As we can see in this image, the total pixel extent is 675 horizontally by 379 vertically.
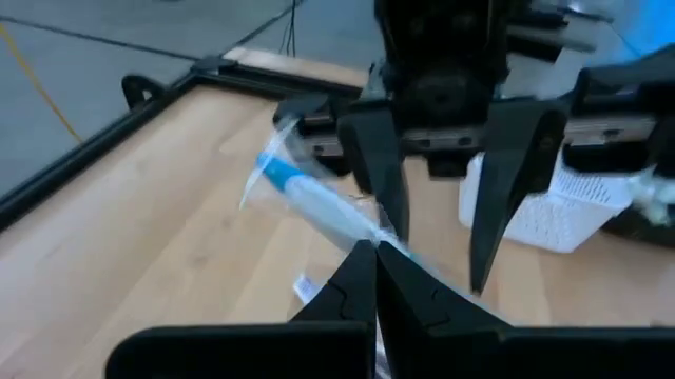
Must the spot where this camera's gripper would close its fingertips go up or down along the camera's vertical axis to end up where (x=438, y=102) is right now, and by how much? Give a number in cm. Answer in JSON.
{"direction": "up", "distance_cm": 6.4}

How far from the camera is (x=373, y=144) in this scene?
16.3 centimetres

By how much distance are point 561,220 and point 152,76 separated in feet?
8.82

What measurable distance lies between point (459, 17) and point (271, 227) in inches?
10.95

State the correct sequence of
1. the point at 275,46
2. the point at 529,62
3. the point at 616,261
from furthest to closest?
the point at 275,46
the point at 529,62
the point at 616,261

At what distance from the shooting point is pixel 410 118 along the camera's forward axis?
176mm

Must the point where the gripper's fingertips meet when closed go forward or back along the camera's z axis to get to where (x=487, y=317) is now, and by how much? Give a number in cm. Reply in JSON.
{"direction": "back", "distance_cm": 4.9}

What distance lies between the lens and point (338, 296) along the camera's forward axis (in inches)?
2.72

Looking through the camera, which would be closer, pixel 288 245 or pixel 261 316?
pixel 261 316

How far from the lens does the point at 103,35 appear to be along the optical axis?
2802 millimetres

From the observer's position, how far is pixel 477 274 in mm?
126

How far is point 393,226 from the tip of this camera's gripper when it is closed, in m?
0.04

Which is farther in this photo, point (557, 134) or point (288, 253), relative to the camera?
point (288, 253)

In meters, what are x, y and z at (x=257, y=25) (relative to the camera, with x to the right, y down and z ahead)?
(-0.782, -1.588, 3.223)

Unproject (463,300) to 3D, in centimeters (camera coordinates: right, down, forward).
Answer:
(2.4, 2.1, 6.7)

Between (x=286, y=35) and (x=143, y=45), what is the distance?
3.861 feet

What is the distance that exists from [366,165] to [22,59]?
327.7cm

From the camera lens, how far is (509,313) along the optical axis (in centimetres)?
31.5

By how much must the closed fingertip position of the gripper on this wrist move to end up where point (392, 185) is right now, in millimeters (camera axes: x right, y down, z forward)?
(13, -22, 44)

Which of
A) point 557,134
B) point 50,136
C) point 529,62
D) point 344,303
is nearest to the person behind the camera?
point 344,303

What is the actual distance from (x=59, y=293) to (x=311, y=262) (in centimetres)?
22.2

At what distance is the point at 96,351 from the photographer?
26.4 centimetres

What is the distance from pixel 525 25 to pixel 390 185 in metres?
0.79

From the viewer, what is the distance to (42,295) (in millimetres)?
292

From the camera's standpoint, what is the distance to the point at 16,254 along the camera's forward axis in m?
0.32

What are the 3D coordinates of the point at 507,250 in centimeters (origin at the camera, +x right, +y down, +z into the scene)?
(18.3, 6.2, 37.1)

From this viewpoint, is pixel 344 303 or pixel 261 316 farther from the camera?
pixel 261 316
